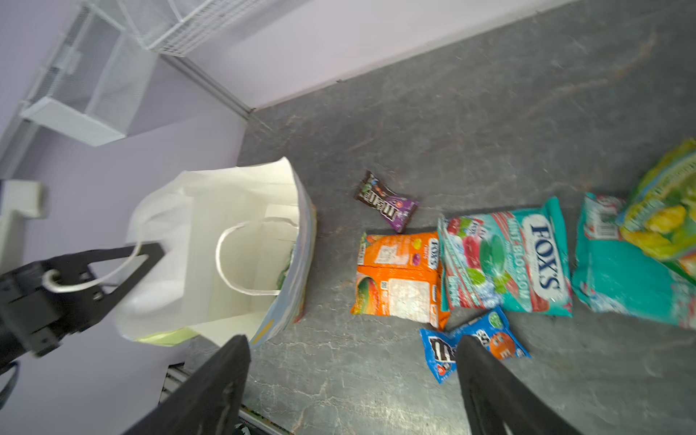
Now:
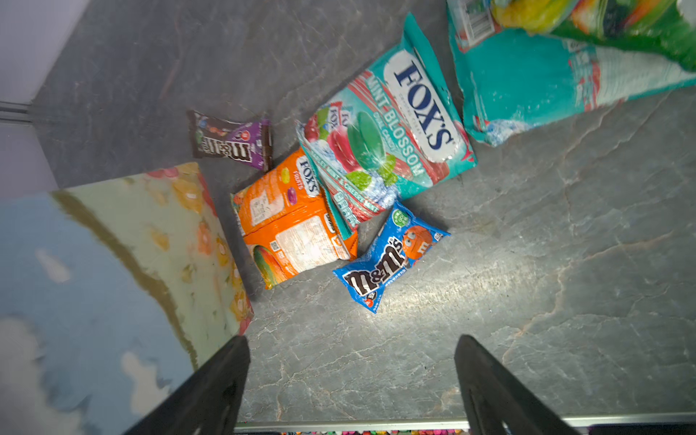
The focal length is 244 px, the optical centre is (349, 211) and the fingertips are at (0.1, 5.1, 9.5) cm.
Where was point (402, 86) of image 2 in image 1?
[534, 235]
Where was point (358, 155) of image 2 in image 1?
[482, 260]
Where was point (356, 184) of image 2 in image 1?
[471, 278]
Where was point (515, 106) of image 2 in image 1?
[619, 292]
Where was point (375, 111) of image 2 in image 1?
[508, 240]
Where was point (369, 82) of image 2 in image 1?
[510, 221]
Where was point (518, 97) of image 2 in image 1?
[624, 288]
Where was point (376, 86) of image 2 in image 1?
[514, 225]
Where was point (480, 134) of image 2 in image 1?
[584, 296]
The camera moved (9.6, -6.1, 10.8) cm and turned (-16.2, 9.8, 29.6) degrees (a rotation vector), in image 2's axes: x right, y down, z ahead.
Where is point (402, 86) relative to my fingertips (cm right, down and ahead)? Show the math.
Match in image 1: (534, 235)
Lens distortion: small
Corrected for the turn = (534, 235) rotated by (16.2, -9.8, -29.6) degrees = (457, 88)
Parallax in x = 457 - 402 = 55 px
Pixels from centre = 457 - 349 = 108 px
Depth = (focal length * move right - pixels from centre * move ahead) / parallax = (244 * 9.6 - 108 * 10.8) / 55 = (2342.4 - 1166.4) / 55 = 1176 / 55 = 21.4 cm
Right of the camera ≈ 4.6 cm
Down from the camera ≈ -10.2 cm
Offset = (right, down, depth) - fingertips = (4.6, -10.2, 21.4) - (0.1, 5.1, 9.5) = (4.5, -15.3, 11.9) cm
Between the fingers? no
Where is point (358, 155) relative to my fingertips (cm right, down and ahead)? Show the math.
Match in image 1: (482, 260)
Lens distortion: small
Corrected for the turn = (482, 260) rotated by (16.2, -9.8, -29.6) degrees = (425, 134)
Parallax in x = 425 - 358 = 67 px
Pixels from centre = 425 - 349 = 76 px
Depth = (focal length * move right - pixels from centre * move ahead) / parallax = (244 * 9.6 - 76 * 10.8) / 67 = (2342.4 - 820.8) / 67 = 1521.6 / 67 = 22.7 cm
Right of the camera ≈ 0.8 cm
Down from the camera ≈ -4.8 cm
Offset = (right, down, depth) - fingertips = (0.8, -4.8, 22.7) - (0.1, 5.1, 9.5) = (0.7, -9.9, 13.2) cm
Between the fingers? no
